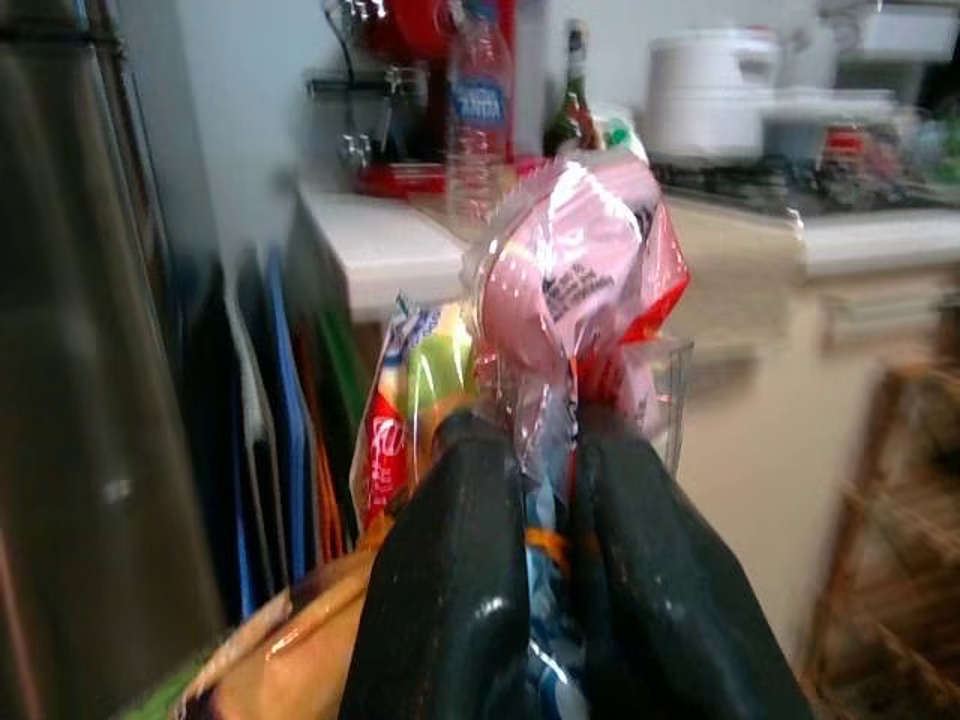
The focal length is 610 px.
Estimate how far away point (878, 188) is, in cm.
86.3
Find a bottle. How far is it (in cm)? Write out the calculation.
Location: (477, 71)
Opposite edges: (447, 115), (507, 120)
Span in the image = sqrt((507 - 447)^2 + (120 - 115)^2) = 60 px
Real span: about 6.3 cm
Depth = focal length * real span / span in the image = 610 * 6.3 / 60 = 64.0 cm
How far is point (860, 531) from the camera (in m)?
0.869
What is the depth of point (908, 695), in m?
0.888
